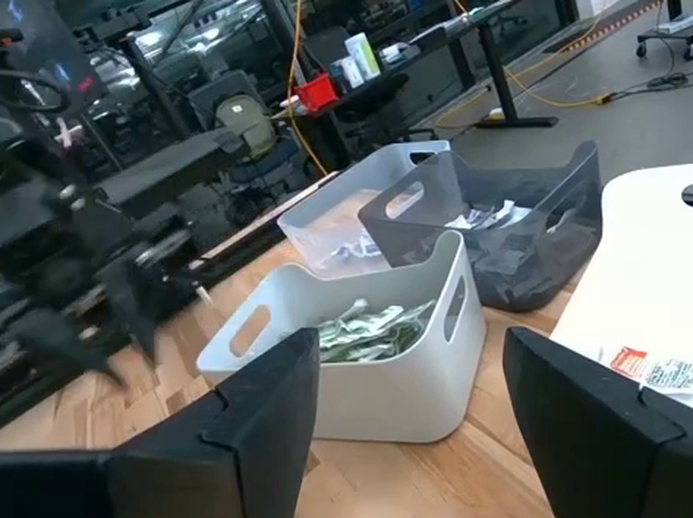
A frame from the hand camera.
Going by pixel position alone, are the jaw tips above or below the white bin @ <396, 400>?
above
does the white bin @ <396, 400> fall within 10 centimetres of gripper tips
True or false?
false
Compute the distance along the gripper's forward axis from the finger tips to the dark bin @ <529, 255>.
about 0.259 metres
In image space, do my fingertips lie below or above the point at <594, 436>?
above
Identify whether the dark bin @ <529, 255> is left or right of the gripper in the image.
right
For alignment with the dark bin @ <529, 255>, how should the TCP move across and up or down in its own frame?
right: 0.113 metres / down: 0.070 metres
